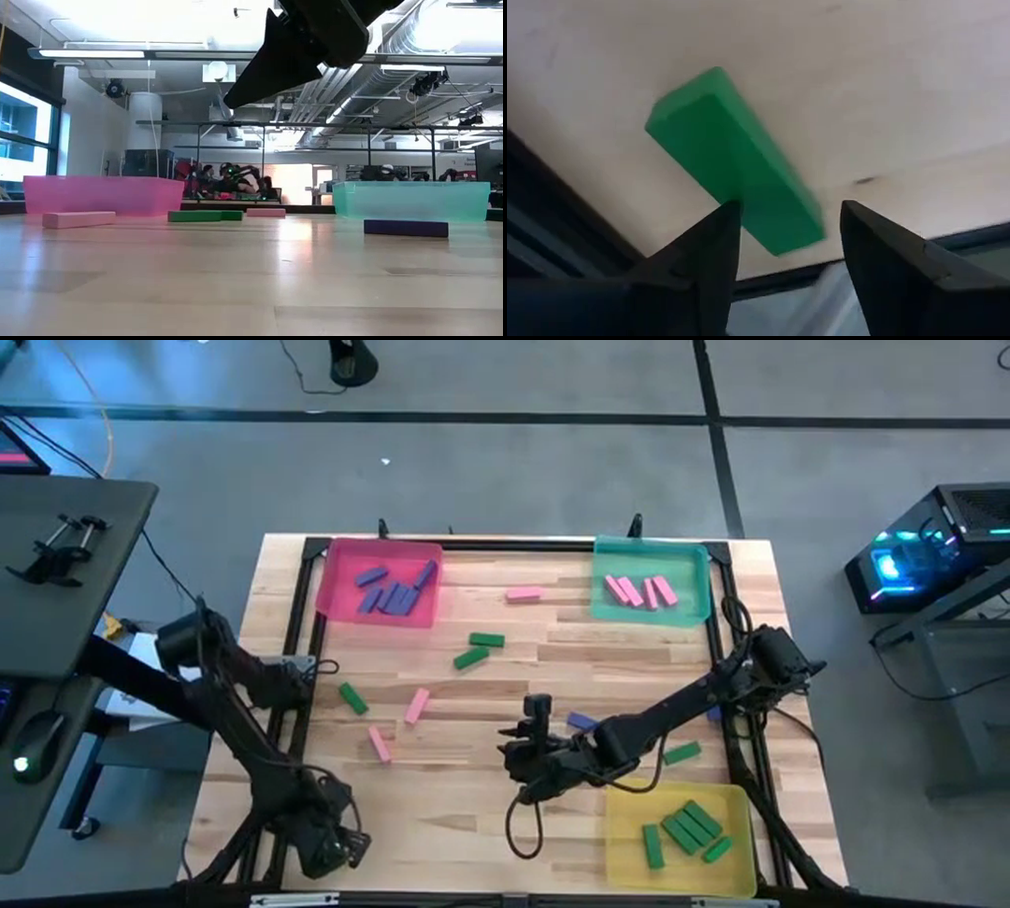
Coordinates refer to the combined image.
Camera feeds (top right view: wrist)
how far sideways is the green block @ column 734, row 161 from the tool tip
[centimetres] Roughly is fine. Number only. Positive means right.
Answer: -2
